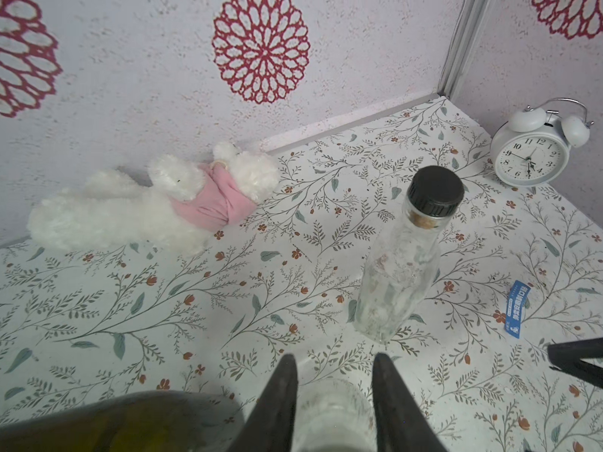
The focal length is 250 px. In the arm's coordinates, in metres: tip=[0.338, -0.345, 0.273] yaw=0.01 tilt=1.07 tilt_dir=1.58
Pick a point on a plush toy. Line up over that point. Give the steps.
Plush toy: at (196, 198)
Where the gripper would land: (338, 396)
Gap right in the image: about -0.185 m
Gap up in the image: about 0.202 m
Image right, in the arm's axes = (cos(yaw), sin(yaw)) = (cos(0.01), sin(0.01)) = (1.000, 0.010)
Image up, in the arm's axes = (-sin(yaw), cos(yaw)) = (-0.010, 1.000)
Move = gap right * image right + gap up * image up = -0.185 * (1.000, 0.010) + 0.202 * (-0.010, 1.000) = (-0.187, 0.200) m
Target = tip + move = (0.338, -0.345) + (-0.187, 0.200) = (0.151, -0.145) m
Length of the move = sqrt((-0.187)^2 + 0.200^2) = 0.274 m
Lined up before the move (within 0.02 m)? 0.274 >= 0.02, so no
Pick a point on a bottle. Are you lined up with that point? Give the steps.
Bottle: at (402, 262)
Where the gripper would land: (338, 396)
Gap right in the image: about 0.048 m
Gap up in the image: about 0.073 m
Image right, in the arm's axes = (cos(yaw), sin(yaw)) = (cos(0.01), sin(0.01)) = (1.000, 0.010)
Image up, in the arm's axes = (-sin(yaw), cos(yaw)) = (-0.010, 1.000)
Move = gap right * image right + gap up * image up = 0.048 * (1.000, 0.010) + 0.073 * (-0.010, 1.000) = (0.047, 0.073) m
Target = tip + move = (0.338, -0.345) + (0.047, 0.073) = (0.385, -0.272) m
Length of the move = sqrt(0.047^2 + 0.073^2) = 0.087 m
Lined up (within 0.02 m)? 0.087 >= 0.02, so no
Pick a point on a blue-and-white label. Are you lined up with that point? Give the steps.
Blue-and-white label: at (520, 289)
Where the gripper would land: (338, 396)
Gap right in the image: about 0.264 m
Gap up in the image: about 0.119 m
Image right, in the arm's axes = (cos(yaw), sin(yaw)) = (cos(0.01), sin(0.01)) = (1.000, 0.010)
Image up, in the arm's axes = (-sin(yaw), cos(yaw)) = (-0.010, 1.000)
Move = gap right * image right + gap up * image up = 0.264 * (1.000, 0.010) + 0.119 * (-0.010, 1.000) = (0.263, 0.122) m
Target = tip + move = (0.338, -0.345) + (0.263, 0.122) = (0.601, -0.223) m
Length of the move = sqrt(0.263^2 + 0.122^2) = 0.290 m
Lined up (within 0.02 m)? 0.290 >= 0.02, so no
